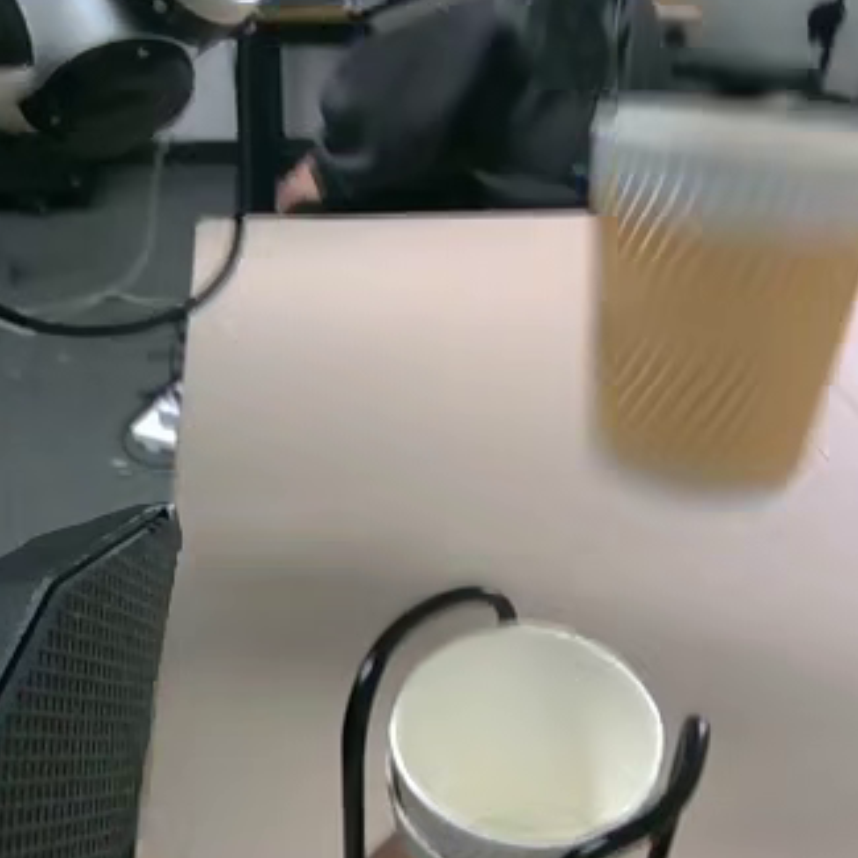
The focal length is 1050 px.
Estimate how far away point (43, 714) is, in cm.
7.2
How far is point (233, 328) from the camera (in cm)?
65.0
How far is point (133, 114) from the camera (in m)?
0.40
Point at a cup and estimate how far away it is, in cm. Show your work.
Location: (740, 209)
Edges: (601, 279), (851, 303)
Apparent span = √((851 - 601)² + (303 - 279)²) = 251 px
Real span ≈ 5.7 cm
Depth = focal length · real span / apparent span = 1050 · 5.7 / 251 = 23.8 cm
